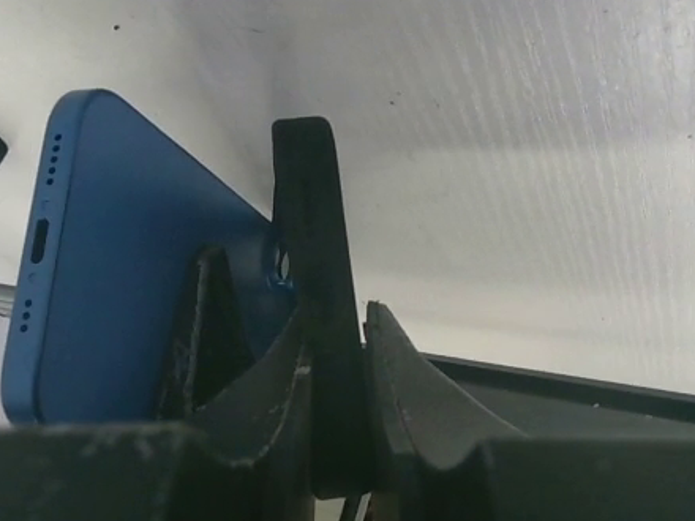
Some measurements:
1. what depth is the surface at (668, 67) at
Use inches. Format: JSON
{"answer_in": 4.7}
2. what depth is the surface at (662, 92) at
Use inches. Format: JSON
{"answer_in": 5.0}
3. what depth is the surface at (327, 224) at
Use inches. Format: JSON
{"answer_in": 4.5}
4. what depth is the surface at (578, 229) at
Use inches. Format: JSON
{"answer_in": 7.2}
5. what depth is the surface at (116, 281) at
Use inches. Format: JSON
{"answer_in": 5.2}
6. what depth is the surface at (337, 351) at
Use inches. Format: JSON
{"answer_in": 4.5}
